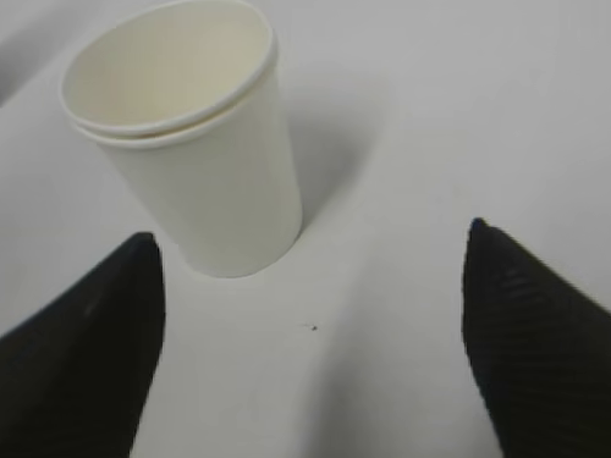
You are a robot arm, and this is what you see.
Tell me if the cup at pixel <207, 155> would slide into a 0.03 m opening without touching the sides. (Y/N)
N
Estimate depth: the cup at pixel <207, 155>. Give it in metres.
The cup at pixel <207, 155> sits about 0.190 m away.
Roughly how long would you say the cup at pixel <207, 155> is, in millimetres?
close to 106 mm
